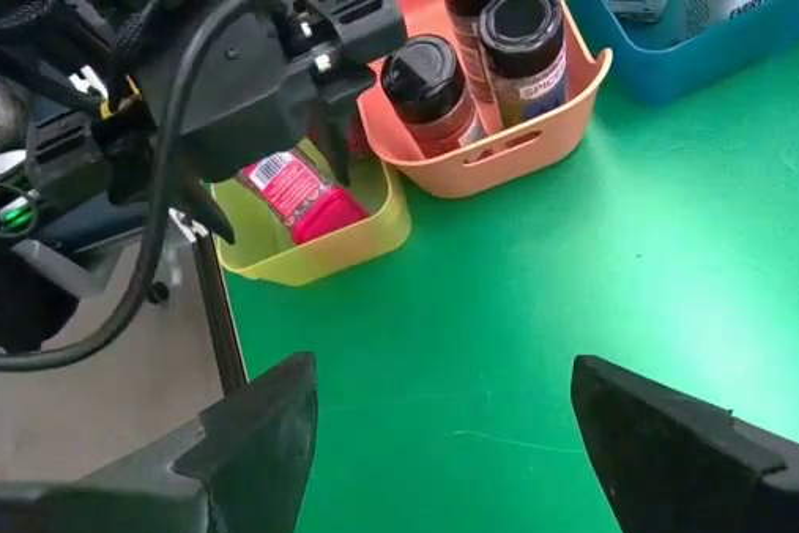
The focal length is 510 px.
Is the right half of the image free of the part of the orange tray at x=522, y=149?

No

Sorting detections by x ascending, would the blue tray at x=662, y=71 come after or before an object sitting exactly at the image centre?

After

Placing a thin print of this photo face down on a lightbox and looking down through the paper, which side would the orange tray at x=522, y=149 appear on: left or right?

Left

